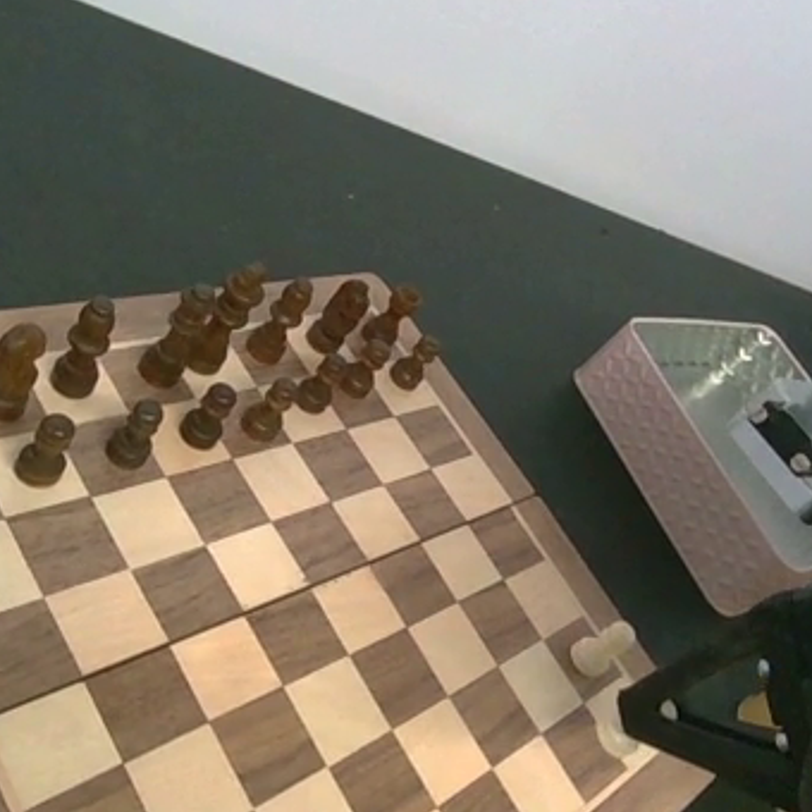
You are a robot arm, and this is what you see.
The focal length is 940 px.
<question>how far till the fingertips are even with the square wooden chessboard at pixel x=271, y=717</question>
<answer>approx. 16.1 centimetres</answer>
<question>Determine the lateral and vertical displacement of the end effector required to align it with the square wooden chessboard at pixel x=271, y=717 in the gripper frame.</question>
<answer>left by 3.6 centimetres, down by 14.5 centimetres</answer>
